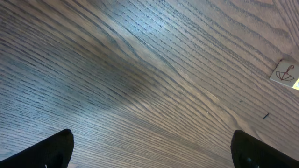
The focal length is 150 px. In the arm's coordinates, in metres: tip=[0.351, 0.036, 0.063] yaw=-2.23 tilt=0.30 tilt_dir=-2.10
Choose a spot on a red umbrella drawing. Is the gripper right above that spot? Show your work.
Red umbrella drawing: pixel (284, 74)
Spot straight below the gripper: (128, 88)
Offset right in the picture ≈ 0.206 m
Offset up in the picture ≈ 0.004 m
Picture right, in the arm's axes = (cos(yaw), sin(yaw)) = (cos(-2.23), sin(-2.23)) = (-0.612, -0.790)
Picture up, in the arm's axes = (-sin(yaw), cos(yaw)) = (0.790, -0.612)
Move = offset right × picture right + offset up × picture up = 0.206 × (-0.612, -0.790) + 0.004 × (0.790, -0.612) = (-0.123, -0.165) m
New position = tip + move = (0.351, 0.036) + (-0.123, -0.165) = (0.228, -0.129) m
Length of the move = √((-0.123)² + (-0.165)²) = 0.206 m
Lined up (within 0.02 m)? 0.206 ≥ 0.02, so no
